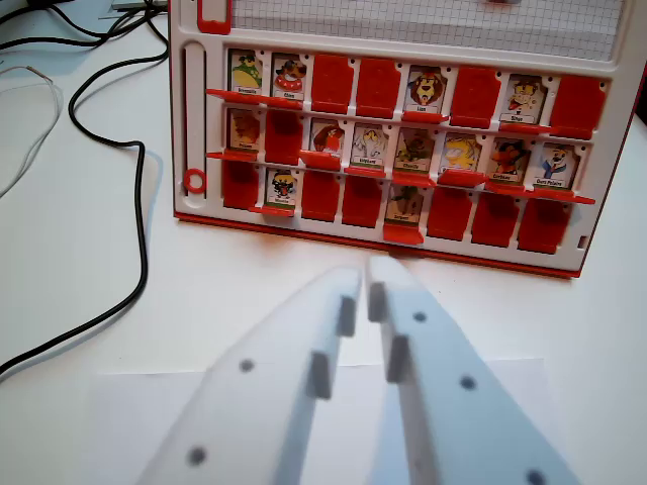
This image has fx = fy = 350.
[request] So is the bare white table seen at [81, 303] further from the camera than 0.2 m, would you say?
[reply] Yes
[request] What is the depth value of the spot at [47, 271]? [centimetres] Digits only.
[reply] 26.9
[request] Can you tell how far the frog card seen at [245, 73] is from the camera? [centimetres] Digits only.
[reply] 24.8
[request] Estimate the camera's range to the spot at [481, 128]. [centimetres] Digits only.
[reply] 23.1
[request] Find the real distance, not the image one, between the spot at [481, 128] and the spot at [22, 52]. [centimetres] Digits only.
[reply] 53.0
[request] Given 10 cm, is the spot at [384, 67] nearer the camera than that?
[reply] No
